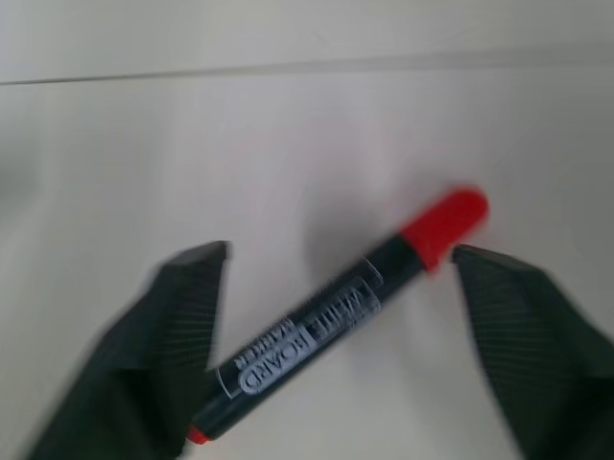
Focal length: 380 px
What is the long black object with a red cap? It is a whiteboard marker.
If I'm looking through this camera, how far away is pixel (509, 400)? roughly 7.4 cm
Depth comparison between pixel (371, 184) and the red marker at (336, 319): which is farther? pixel (371, 184)
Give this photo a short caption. Gripper reaching toward a pen
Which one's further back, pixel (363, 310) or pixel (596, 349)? pixel (363, 310)
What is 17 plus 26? 43
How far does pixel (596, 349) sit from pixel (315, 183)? roughly 10.0 cm
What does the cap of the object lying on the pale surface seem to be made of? It seems to be made of plastic.
